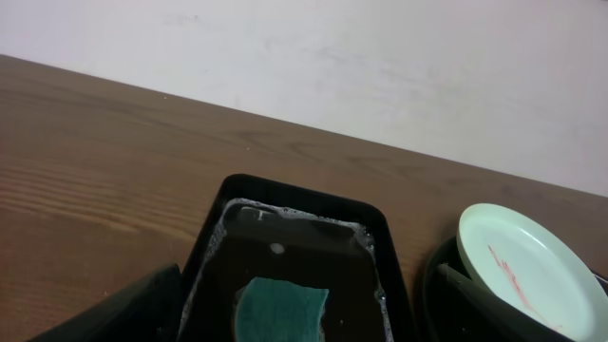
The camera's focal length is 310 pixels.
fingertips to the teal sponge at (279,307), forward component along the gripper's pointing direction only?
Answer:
Around 0.110 m
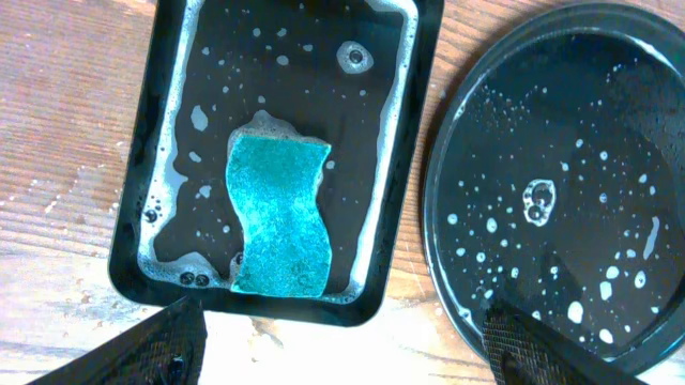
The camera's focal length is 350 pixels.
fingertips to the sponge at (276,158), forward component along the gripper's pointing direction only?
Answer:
Around 0.162 m
